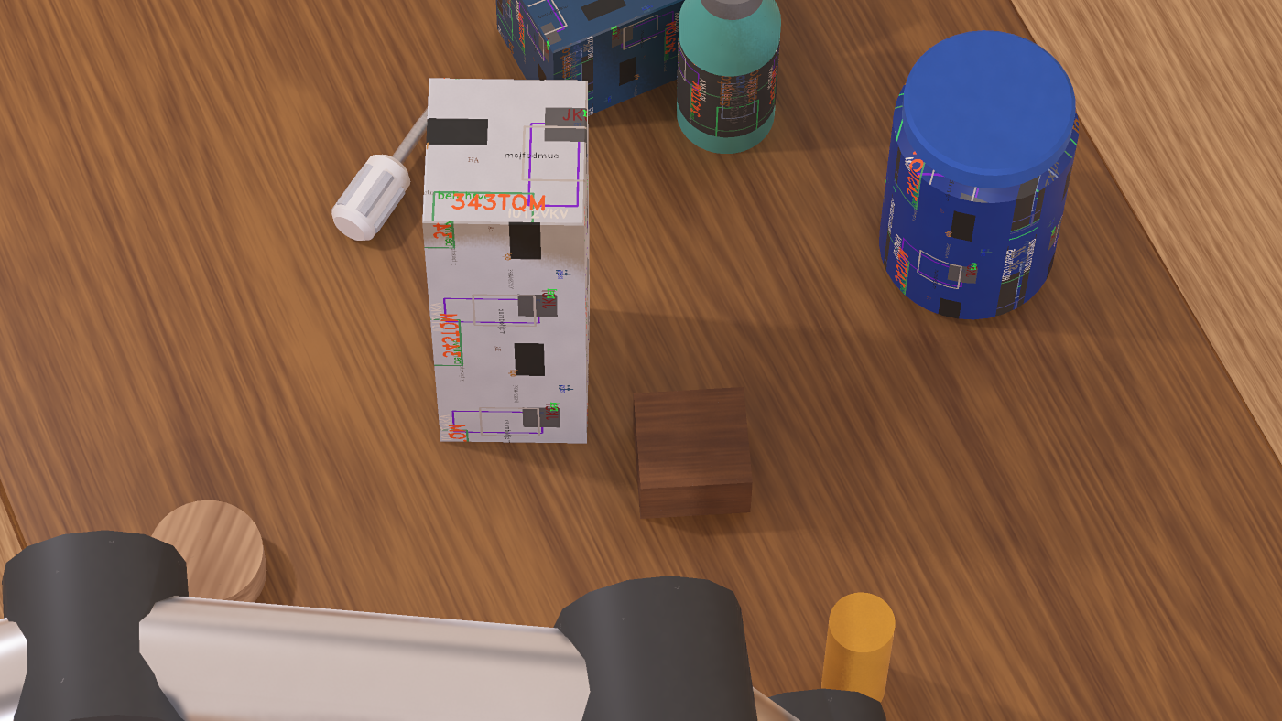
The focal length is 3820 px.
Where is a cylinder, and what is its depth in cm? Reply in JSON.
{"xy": [217, 550], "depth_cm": 172.4}
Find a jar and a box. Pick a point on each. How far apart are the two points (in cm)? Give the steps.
Jar: pixel (978, 174), depth ≈ 169.5 cm
Box: pixel (508, 258), depth ≈ 162.7 cm
Gap across the image ≈ 21.0 cm
Depth gap = 169.5 - 162.7 = 6.8 cm
Total distance = √(gap across the image² + depth gap²) = √(21.0² + 6.8²) = 22.1 cm
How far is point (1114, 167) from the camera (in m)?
2.878
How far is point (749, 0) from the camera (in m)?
1.757
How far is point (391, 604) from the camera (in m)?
1.735
